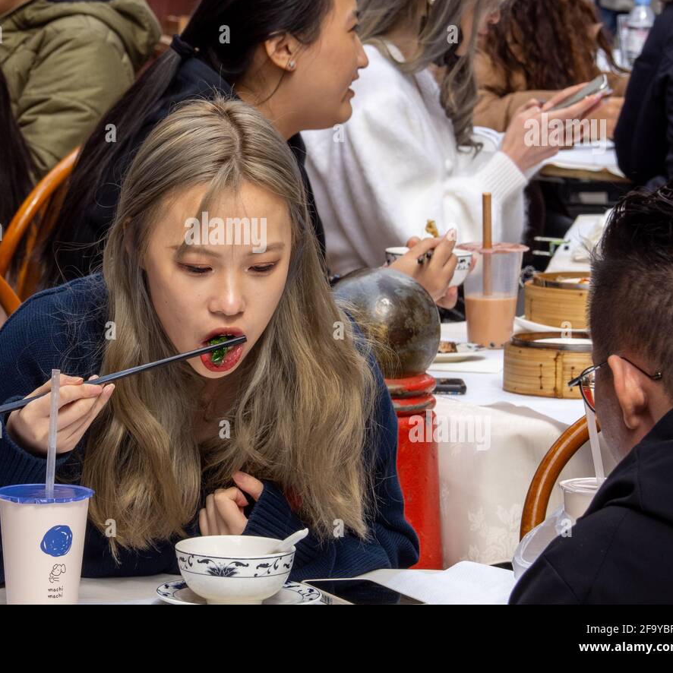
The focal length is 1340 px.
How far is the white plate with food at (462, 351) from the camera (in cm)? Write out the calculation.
Edge pixels: (434, 357), (485, 357)
Physical size ≈ 10.7 cm
Size in pixels = 485 - 434 = 51 px
Distance = focal length × physical size / size in pixels = 1340 × 10.7 / 51 = 281.1 cm
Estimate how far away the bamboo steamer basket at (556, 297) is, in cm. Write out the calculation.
Edge pixels: (523, 299), (588, 299)
Physical size ≈ 14.0 cm
Size in pixels = 588 - 523 = 65 px
Distance = focal length × physical size / size in pixels = 1340 × 14.0 / 65 = 288.6 cm
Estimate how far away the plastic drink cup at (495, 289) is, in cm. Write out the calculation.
Edge pixels: (501, 242), (484, 347)
Physical size ≈ 22.8 cm
Size in pixels = √((501 - 484)² + (347 - 242)²) = 106 px
Distance = focal length × physical size / size in pixels = 1340 × 22.8 / 106 = 288.2 cm
